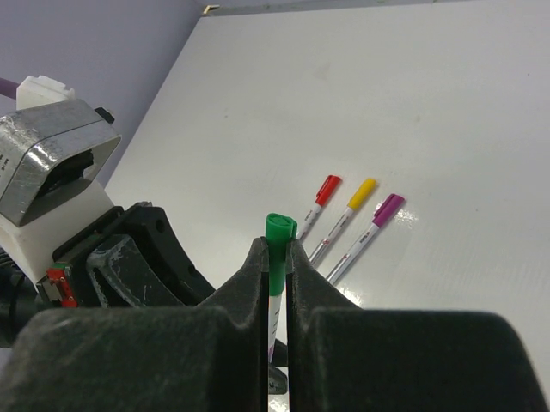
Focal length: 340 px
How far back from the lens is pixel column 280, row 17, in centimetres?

58 cm.

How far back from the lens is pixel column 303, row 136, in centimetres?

47 cm.

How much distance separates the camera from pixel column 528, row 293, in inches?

11 in.

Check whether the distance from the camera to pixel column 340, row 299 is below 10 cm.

Yes.

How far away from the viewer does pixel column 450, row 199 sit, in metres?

0.34 m.

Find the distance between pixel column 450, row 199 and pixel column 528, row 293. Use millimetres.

108 mm.

